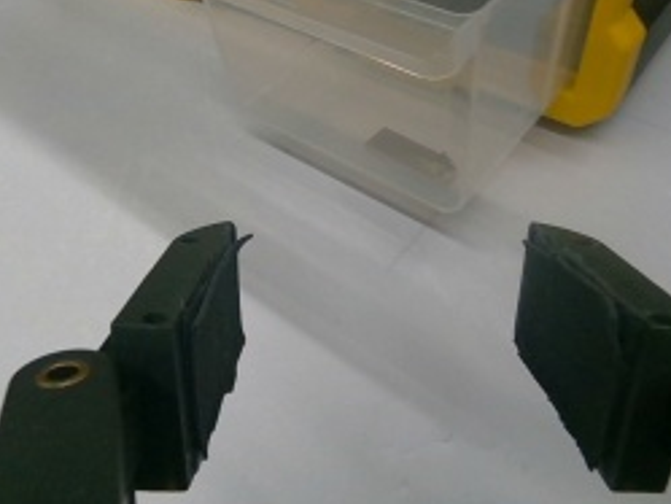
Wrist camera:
Give the 3D distance separating point column 499, row 149 and point column 661, row 459.
1) 11.0 inches 2) 3.2 inches 3) 20.4 inches 4) 6.0 inches
4) 6.0 inches
which is nearer, point column 661, row 459 or point column 238, row 432
1) point column 661, row 459 2) point column 238, row 432
1) point column 661, row 459
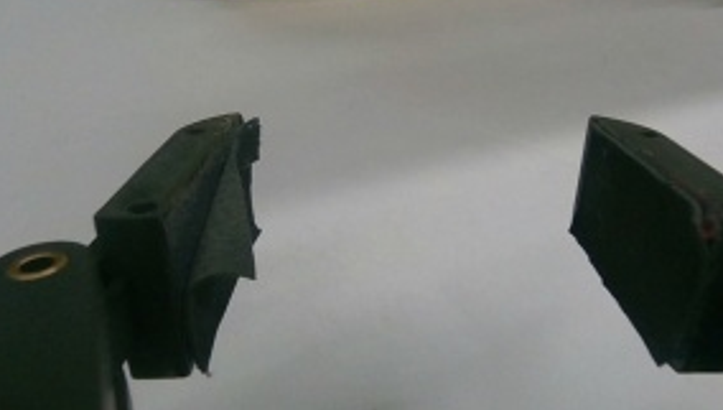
Give the 3D distance separating point column 647, row 161 and point column 143, row 72.
1) 16.6 inches 2) 7.6 inches
2) 7.6 inches
which is nearer, point column 647, row 161 or point column 143, row 72
1) point column 647, row 161 2) point column 143, row 72
1) point column 647, row 161
